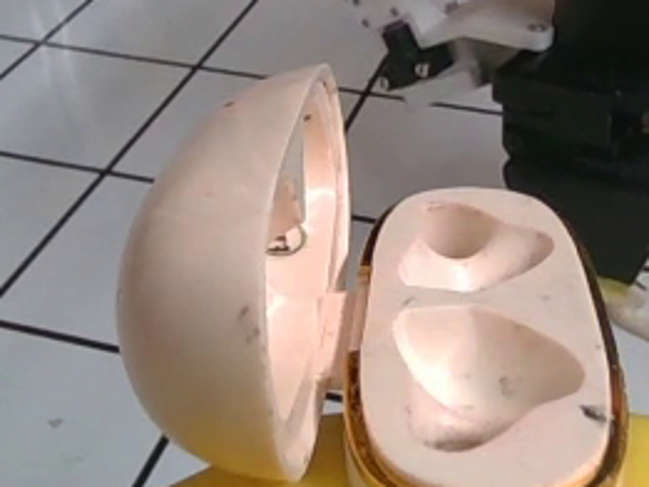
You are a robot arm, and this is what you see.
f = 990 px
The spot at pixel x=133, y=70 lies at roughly 561 millimeters from the camera.
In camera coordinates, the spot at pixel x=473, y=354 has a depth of 85 millimeters.
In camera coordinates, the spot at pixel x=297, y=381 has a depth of 80 millimeters.
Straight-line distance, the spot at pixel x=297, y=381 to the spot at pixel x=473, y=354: 15 millimeters.
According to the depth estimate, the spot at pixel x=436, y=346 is 85 millimeters from the camera.
